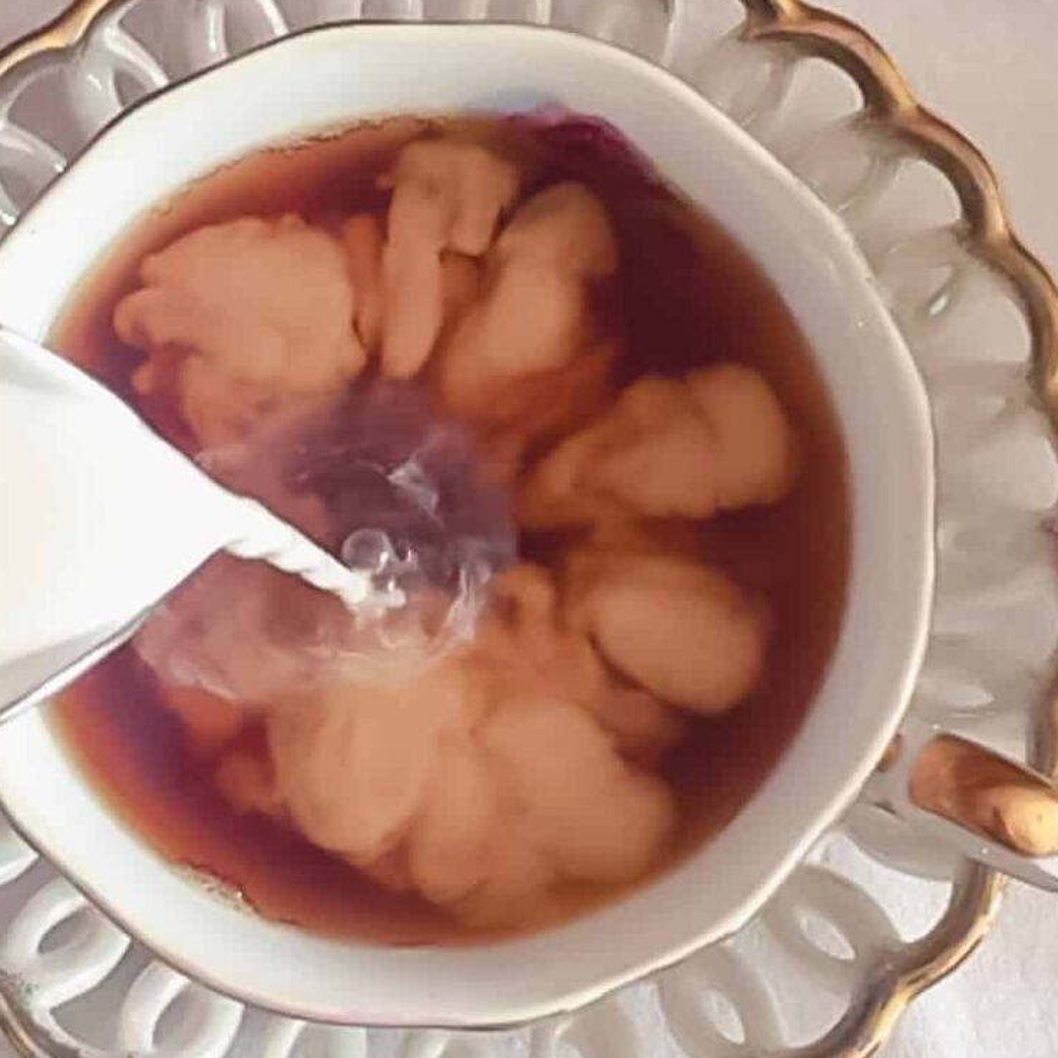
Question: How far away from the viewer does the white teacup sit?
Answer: 34.9 cm

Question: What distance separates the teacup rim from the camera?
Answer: 35.8 cm

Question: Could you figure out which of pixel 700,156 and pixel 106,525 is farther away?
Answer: Pixel 700,156

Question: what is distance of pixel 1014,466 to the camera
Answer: 35.9 cm

